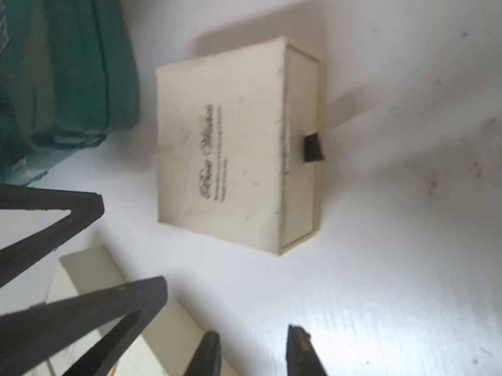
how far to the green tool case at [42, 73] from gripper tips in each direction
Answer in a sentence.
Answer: Go 0.125 m to the left, 0.060 m up and 0.129 m forward.
